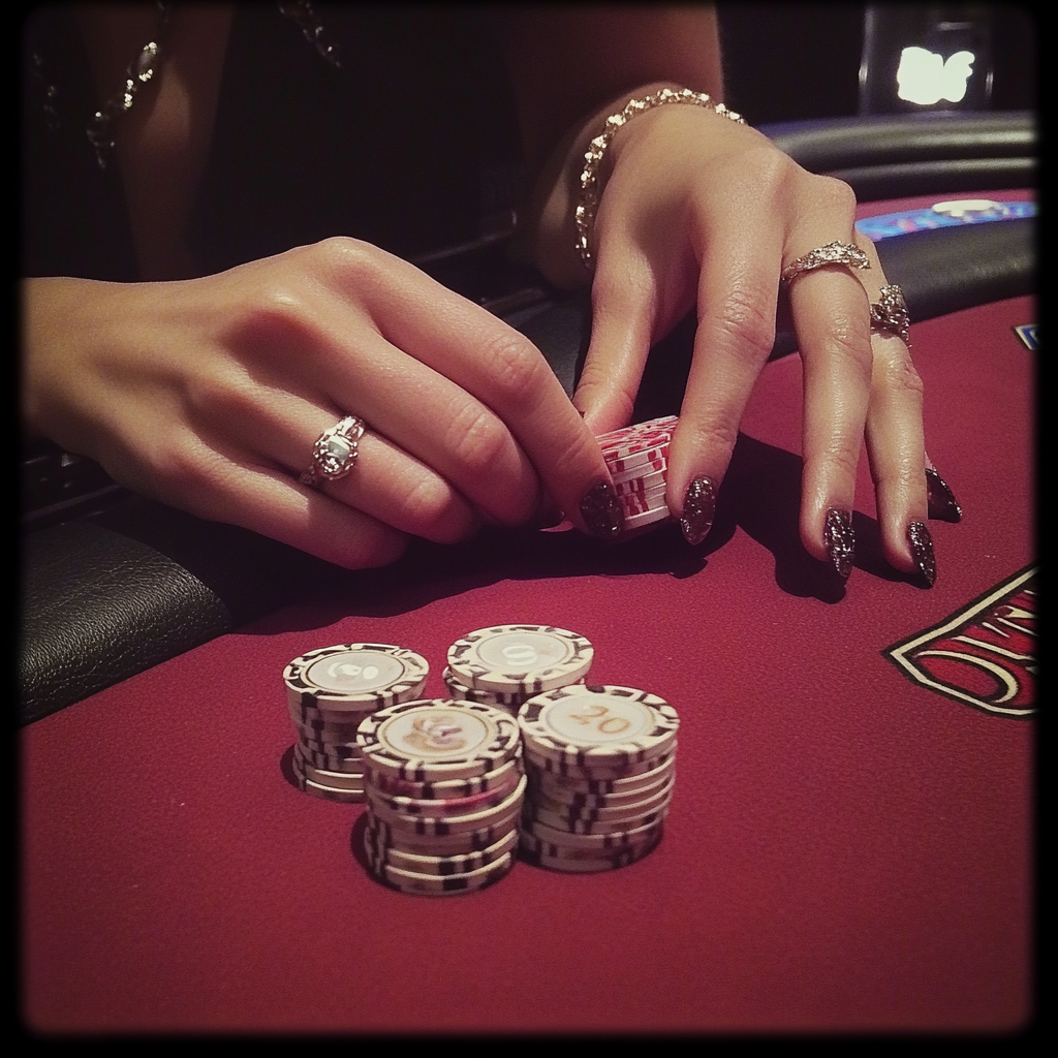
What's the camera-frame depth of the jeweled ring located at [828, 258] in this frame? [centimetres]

39.3 cm

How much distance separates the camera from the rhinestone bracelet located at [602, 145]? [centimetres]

50.2 cm

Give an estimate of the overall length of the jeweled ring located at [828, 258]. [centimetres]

2.1 cm

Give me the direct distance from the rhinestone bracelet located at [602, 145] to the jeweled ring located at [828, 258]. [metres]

0.132 m

